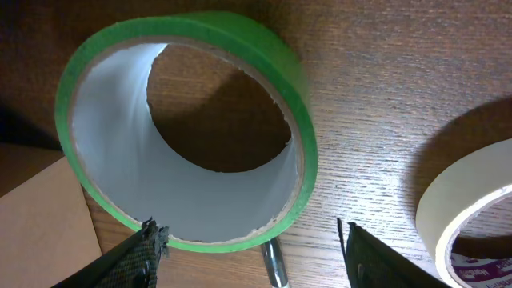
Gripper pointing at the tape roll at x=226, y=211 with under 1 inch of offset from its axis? Yes.
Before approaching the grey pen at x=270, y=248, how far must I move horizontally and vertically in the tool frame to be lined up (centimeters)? 1.1 centimeters right and 5.7 centimeters down.
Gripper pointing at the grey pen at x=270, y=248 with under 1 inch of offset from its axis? No.
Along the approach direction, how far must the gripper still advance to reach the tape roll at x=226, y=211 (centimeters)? 2.4 centimeters.
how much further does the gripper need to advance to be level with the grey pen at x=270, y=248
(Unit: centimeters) 5.0 centimeters.
